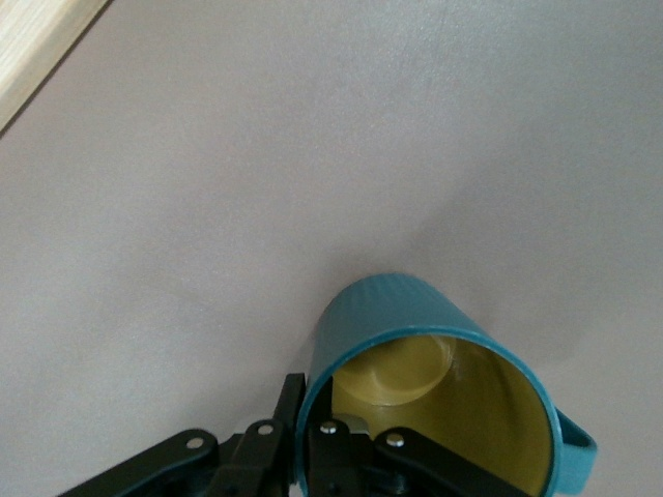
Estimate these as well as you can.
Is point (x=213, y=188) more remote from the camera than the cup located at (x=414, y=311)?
yes

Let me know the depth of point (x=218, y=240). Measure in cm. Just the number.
21.2

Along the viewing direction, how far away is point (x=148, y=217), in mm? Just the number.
211

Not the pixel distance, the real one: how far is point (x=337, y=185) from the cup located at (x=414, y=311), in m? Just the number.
0.089

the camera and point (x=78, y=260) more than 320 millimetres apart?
no

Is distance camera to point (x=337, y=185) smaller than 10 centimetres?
no

